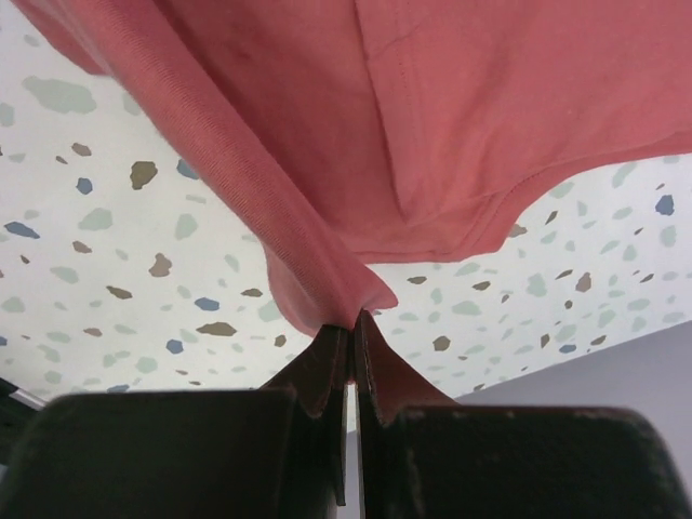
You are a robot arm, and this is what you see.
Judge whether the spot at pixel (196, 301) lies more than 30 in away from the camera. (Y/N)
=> N
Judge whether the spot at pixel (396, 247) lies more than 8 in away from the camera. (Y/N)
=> Y
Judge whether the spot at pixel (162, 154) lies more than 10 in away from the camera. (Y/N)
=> N
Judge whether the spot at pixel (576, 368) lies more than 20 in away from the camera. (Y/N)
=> N
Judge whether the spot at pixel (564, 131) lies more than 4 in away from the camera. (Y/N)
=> Y
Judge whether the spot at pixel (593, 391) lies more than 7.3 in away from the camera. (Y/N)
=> Y
